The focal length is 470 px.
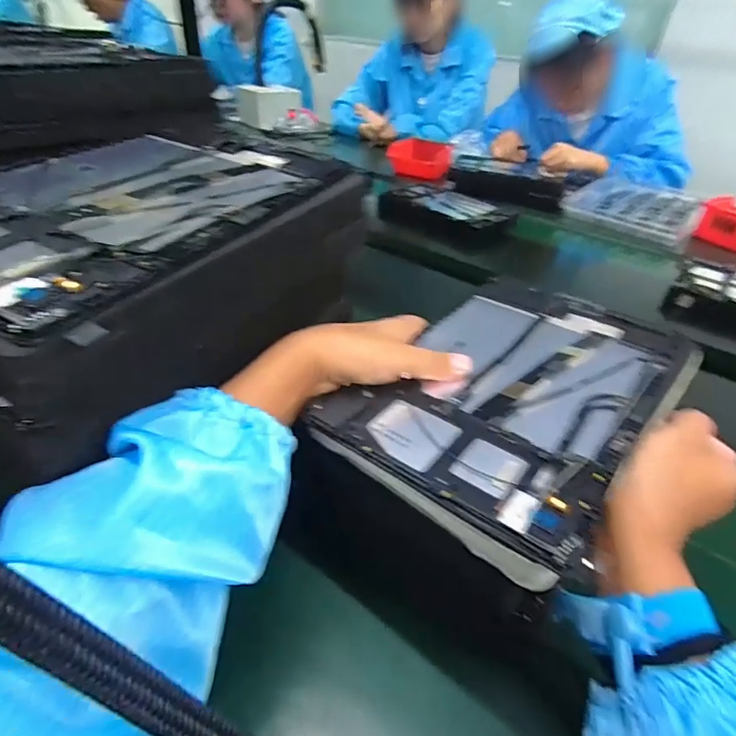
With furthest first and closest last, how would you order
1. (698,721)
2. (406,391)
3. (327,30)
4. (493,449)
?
(327,30) > (406,391) > (493,449) > (698,721)

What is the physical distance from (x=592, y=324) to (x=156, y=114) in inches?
14.74

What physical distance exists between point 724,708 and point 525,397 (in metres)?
0.157

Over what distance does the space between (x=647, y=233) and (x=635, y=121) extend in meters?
0.405

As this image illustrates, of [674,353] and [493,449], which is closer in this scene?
[493,449]

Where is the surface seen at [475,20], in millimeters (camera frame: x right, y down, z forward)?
(491, -1586, 2166)

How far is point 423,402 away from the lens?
27.5 centimetres

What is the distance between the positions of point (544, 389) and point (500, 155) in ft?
3.390

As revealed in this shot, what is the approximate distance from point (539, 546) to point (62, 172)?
1.046 ft

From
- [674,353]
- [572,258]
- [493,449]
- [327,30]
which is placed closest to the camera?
[493,449]

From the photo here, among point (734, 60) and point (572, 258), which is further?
point (734, 60)

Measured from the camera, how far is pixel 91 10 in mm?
1955

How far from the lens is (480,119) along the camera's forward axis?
52.47 inches

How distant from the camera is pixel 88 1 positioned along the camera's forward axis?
1932 mm

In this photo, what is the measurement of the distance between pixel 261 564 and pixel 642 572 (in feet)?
0.590

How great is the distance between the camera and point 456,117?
4.321 ft

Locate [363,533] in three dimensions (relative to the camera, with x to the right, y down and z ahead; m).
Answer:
(-0.003, 0.115, 0.330)

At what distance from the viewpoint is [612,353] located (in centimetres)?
32.1

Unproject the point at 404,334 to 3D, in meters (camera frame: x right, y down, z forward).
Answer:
(0.023, -0.022, 0.309)

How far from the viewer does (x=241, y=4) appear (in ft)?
4.987

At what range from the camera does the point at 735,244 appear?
0.828m

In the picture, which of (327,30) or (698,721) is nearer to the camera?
(698,721)

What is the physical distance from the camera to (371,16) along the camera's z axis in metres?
2.344
